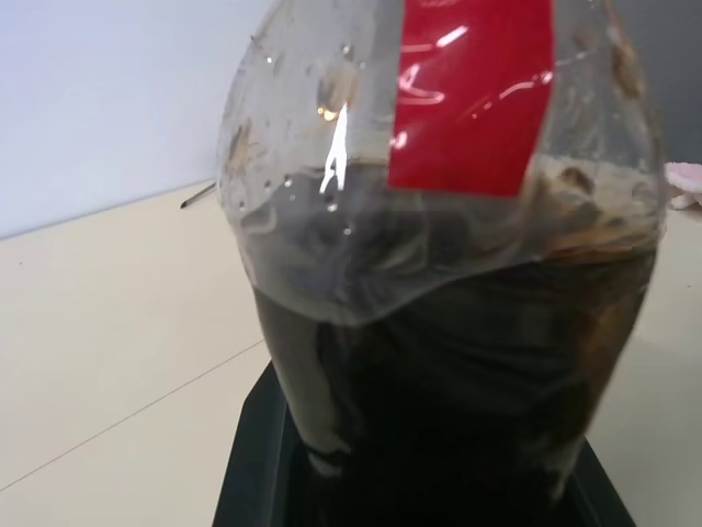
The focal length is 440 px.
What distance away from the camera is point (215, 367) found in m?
0.242

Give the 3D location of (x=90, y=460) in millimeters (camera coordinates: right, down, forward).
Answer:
(-117, 88, 192)

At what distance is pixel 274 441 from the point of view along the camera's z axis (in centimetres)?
6.2

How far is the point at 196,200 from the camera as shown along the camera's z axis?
20.79 inches

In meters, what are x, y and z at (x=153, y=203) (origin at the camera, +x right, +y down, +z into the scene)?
(-0.248, -0.078, 0.541)

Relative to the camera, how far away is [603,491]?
0.062 meters

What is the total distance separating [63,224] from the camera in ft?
1.647

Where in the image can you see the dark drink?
(461,384)

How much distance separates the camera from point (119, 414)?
8.51 inches

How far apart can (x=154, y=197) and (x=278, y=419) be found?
1.861 ft

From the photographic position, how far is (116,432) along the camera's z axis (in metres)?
0.206

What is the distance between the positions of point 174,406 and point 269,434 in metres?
0.178

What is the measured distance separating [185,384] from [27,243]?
35.7 centimetres

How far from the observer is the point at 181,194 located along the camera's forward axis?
56.0 cm
